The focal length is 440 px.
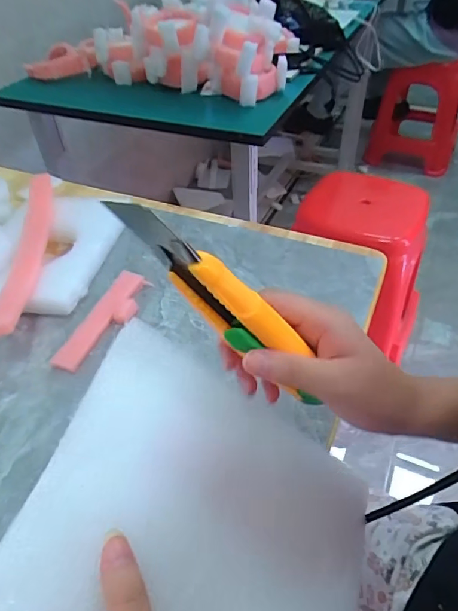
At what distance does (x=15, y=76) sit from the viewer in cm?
99.8

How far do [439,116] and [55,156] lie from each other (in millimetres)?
1681

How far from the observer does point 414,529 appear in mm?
480

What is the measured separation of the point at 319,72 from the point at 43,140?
0.62 meters

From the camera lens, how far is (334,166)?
1886mm

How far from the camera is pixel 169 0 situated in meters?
0.80

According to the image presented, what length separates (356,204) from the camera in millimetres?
1069

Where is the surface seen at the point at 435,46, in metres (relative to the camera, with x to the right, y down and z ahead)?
(0.795, -0.995, 1.703)

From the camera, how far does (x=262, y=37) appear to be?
77.8 cm

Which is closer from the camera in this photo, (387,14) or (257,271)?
(257,271)

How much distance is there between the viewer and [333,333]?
25.0cm

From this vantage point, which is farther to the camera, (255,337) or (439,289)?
(439,289)

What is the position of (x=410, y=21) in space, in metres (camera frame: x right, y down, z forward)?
(0.696, -1.090, 1.697)

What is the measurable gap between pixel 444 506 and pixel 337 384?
0.39 m

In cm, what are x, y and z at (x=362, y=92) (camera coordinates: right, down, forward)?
(59.3, -94.5, 196.2)

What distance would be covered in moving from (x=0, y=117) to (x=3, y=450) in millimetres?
900

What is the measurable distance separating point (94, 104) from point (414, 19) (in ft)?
5.05

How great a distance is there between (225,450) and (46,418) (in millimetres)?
178

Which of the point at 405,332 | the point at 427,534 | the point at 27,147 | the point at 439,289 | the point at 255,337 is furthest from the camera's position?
the point at 439,289

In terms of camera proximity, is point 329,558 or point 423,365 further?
point 423,365

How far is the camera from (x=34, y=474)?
1.083 feet

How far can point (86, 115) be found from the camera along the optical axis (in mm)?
808

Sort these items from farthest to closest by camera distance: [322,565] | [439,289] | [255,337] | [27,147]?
[439,289]
[27,147]
[322,565]
[255,337]
